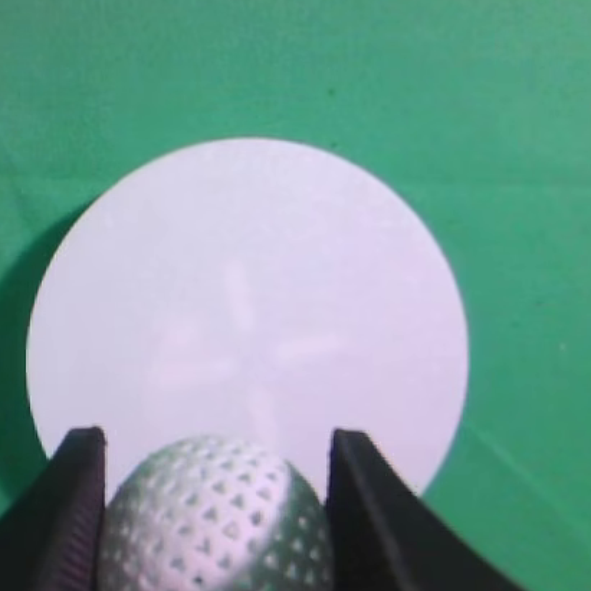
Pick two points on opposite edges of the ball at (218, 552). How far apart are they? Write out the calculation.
Physical size ≈ 3.3 cm
Edge pixels: (101, 552), (330, 552)
Size in the image = 330 - 101 = 229 px
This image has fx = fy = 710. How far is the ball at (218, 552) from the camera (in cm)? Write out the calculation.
Distance from the camera = focal length · physical size / size in the image = 710 · 3.3 / 229 = 10.2 cm
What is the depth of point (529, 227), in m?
0.191
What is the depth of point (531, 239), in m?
0.191
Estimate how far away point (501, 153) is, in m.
0.192
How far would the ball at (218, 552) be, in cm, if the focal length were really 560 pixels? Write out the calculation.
Distance from the camera = focal length · physical size / size in the image = 560 · 3.3 / 229 = 8.1 cm
